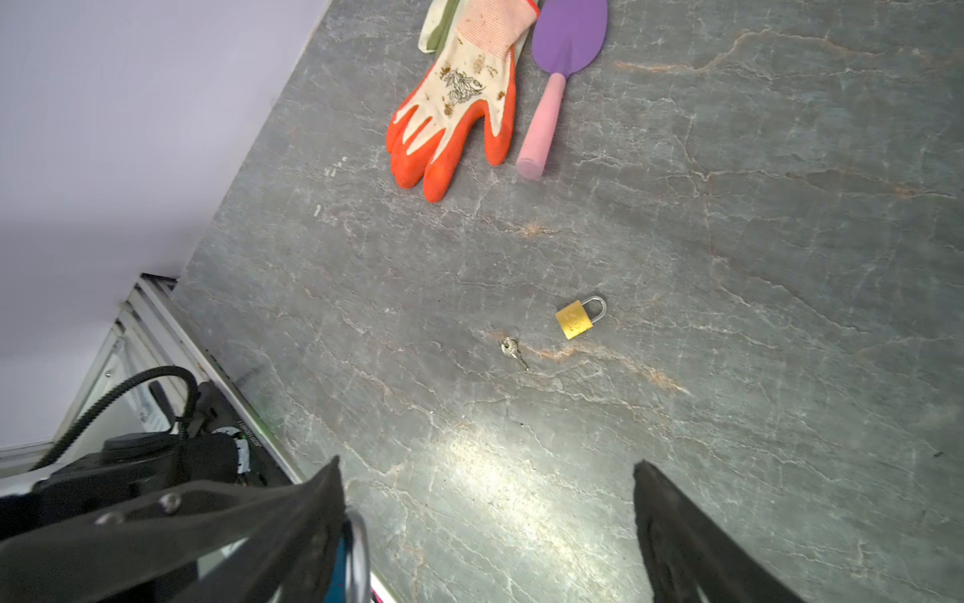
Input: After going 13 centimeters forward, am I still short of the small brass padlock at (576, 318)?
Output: yes
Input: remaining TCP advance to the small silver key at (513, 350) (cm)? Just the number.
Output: 19.6
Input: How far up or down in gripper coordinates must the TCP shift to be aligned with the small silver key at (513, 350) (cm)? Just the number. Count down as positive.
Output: 10.2
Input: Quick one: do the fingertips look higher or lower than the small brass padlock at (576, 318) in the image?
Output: lower
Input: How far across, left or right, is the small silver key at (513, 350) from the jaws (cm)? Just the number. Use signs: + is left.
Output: -2.8
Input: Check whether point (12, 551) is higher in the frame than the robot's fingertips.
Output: no
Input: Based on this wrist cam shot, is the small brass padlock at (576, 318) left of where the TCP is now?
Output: no
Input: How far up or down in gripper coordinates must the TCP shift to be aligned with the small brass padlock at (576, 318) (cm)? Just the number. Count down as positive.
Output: 6.5
